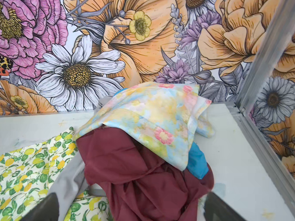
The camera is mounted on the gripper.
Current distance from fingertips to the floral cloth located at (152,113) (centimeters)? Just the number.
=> 25.0
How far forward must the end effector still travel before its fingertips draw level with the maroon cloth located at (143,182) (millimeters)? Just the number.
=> 132
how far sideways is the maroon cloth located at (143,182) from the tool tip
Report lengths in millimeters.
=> 26 to the right
